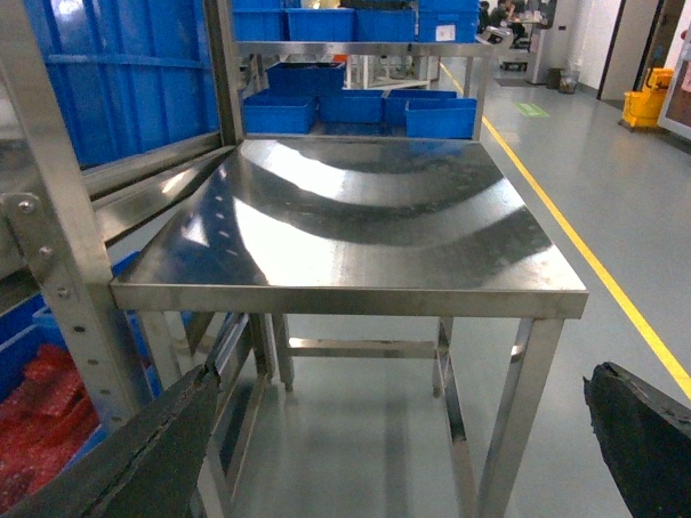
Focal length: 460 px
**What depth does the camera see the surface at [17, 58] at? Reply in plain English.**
The surface at [17, 58] sits about 383mm away.

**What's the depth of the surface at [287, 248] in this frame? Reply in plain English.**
595mm, roughly.

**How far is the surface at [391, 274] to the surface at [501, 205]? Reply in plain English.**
~280mm

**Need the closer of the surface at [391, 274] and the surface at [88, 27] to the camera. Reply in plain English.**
The surface at [391, 274].

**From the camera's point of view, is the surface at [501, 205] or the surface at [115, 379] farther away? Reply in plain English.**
The surface at [501, 205] is more distant.

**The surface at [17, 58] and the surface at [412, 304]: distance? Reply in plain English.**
They're about 420mm apart.

